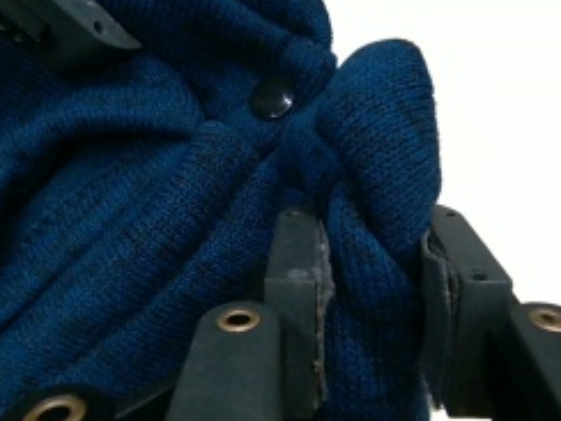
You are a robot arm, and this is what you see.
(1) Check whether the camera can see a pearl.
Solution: no
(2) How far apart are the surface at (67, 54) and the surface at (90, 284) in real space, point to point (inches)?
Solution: 2.2 inches
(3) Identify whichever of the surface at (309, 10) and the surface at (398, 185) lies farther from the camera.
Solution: the surface at (309, 10)
